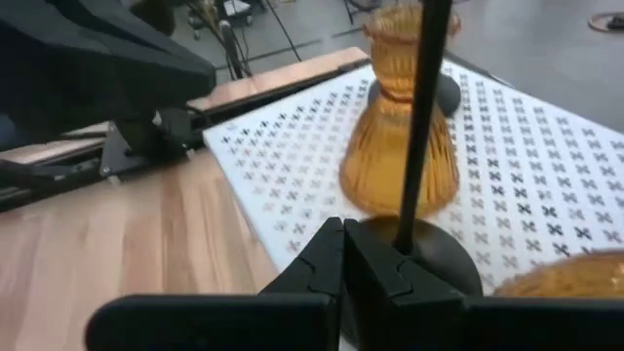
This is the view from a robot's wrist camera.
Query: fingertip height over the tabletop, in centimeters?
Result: The tips are 18.7 cm up.
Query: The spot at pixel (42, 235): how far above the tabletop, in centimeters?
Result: Its height is 0.0 cm.
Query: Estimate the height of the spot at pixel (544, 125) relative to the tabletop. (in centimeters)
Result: Its height is 13.8 cm.
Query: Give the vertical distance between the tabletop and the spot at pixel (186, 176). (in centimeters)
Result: Its height is 0.0 cm.
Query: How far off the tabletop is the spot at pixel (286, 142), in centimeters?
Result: It's 13.8 cm up.
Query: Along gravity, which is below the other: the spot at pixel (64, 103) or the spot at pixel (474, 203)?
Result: The spot at pixel (474, 203) is lower.
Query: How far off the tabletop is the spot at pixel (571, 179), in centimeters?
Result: It's 13.8 cm up.
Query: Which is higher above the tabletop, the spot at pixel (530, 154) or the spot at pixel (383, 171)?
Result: The spot at pixel (383, 171) is higher.
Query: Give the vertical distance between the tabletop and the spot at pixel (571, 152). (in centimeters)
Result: Its height is 13.8 cm.
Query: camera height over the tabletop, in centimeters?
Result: The camera is at 27.8 cm.
